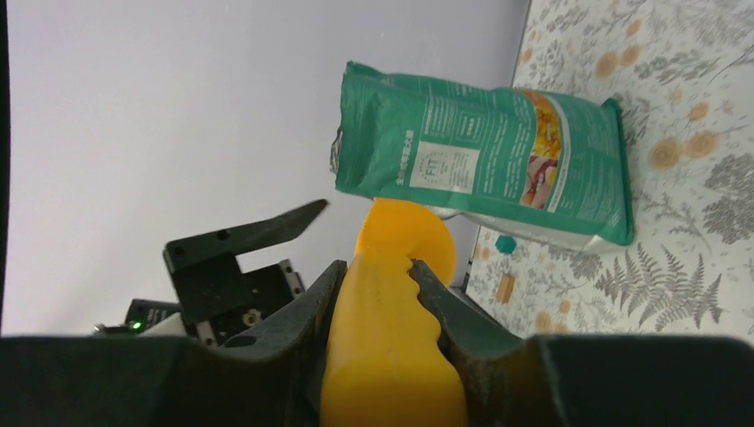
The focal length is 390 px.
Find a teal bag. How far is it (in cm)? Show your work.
Position in the image: (506, 155)
Edges: (478, 222), (497, 89)
Size in the image = √((497 − 478)² + (222 − 89)²) = 134 px
Physical size ≈ 16.0 cm
Depth = focal length × physical size ÷ size in the image = 390 × 16.0 ÷ 134 = 46.6 cm
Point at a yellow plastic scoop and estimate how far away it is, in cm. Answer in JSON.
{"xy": [391, 382], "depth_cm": 6.6}
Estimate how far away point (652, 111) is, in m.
0.480
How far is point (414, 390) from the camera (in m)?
0.065
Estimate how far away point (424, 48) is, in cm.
82.8
